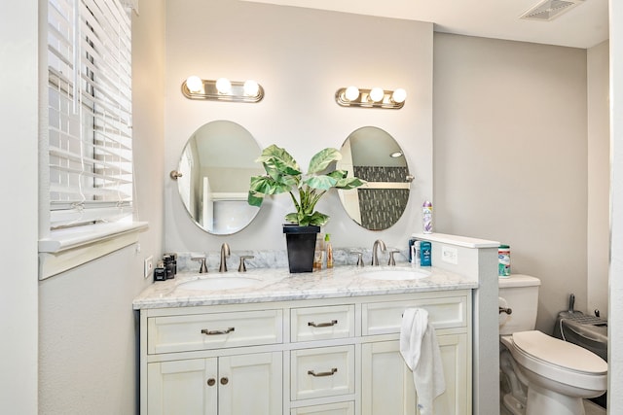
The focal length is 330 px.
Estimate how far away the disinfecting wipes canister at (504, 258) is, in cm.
234.8
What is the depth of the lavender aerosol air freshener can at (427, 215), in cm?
228.7
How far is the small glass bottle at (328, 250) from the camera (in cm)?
215.3
